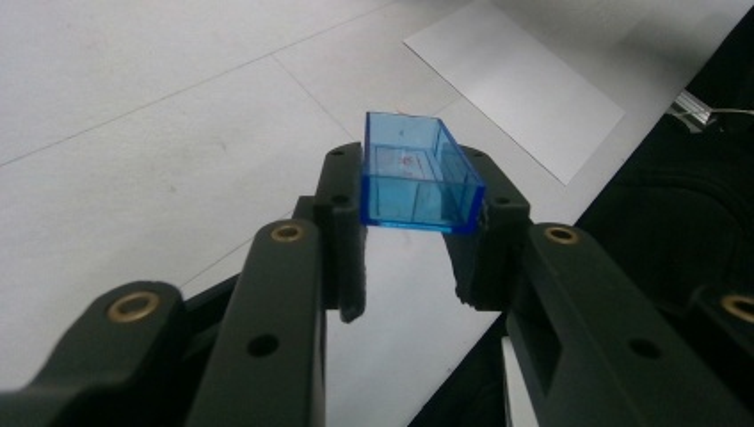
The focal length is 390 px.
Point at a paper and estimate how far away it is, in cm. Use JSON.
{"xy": [545, 105], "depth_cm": 27.5}
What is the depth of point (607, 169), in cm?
26.2
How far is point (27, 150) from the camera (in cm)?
17.2
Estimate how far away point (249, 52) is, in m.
0.231
